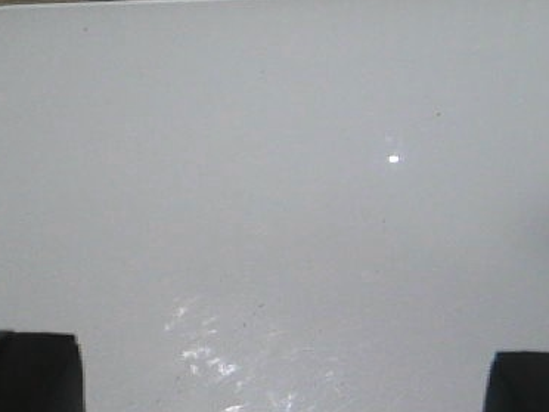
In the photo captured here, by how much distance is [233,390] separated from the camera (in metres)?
0.409

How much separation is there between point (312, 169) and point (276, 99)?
0.108 metres

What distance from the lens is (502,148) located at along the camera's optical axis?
56.6 centimetres

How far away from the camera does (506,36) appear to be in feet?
2.302

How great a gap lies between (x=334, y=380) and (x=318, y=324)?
0.043 m

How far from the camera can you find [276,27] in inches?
29.42

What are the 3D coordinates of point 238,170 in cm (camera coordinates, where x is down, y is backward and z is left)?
(-2.8, -56.6, 2.8)

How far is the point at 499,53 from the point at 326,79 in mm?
165

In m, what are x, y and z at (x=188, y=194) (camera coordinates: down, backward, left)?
(-0.009, -0.548, 0.065)

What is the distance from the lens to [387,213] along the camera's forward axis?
0.516 m

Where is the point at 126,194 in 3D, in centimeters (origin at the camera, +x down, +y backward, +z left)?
(-0.9, -55.2, 11.2)

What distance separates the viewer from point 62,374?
9.9 cm

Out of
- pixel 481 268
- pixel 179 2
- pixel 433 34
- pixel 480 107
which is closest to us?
pixel 481 268

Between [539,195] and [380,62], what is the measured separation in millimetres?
224

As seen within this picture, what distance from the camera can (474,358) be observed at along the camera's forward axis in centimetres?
41.5

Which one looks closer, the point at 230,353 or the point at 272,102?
the point at 230,353

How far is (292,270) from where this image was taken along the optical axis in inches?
18.82

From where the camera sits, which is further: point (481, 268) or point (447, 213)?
point (447, 213)

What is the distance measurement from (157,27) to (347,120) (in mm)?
264

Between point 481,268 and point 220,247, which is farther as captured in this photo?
point 220,247

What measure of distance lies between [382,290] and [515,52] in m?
0.331

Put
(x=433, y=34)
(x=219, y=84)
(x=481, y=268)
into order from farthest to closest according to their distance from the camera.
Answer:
(x=433, y=34), (x=219, y=84), (x=481, y=268)

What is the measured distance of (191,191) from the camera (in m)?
0.551
